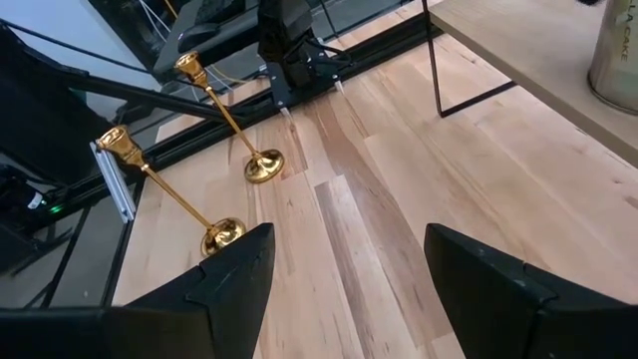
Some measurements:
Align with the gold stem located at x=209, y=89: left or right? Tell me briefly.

Left, I think.

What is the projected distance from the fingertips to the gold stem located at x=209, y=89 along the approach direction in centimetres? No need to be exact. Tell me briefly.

Looks like 32 centimeters.

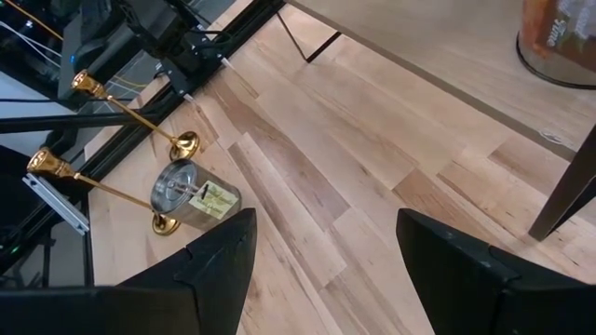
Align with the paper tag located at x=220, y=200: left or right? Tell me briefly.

Left, I think.

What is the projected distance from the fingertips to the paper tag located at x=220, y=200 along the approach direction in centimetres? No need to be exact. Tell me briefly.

Looks like 24 centimeters.

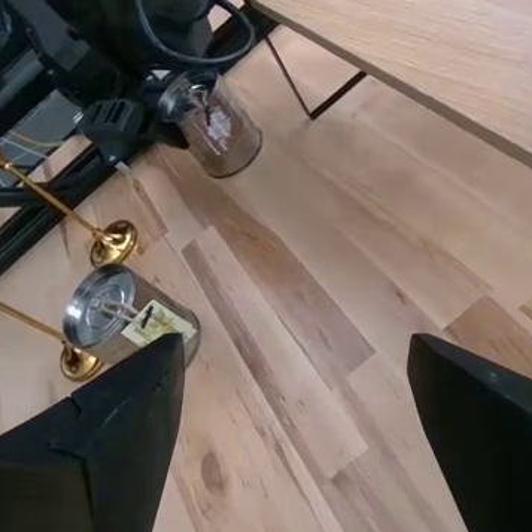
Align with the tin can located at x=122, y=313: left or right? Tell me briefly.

Left, I think.

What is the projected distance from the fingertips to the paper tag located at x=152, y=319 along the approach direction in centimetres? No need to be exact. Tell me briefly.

Looks like 24 centimeters.

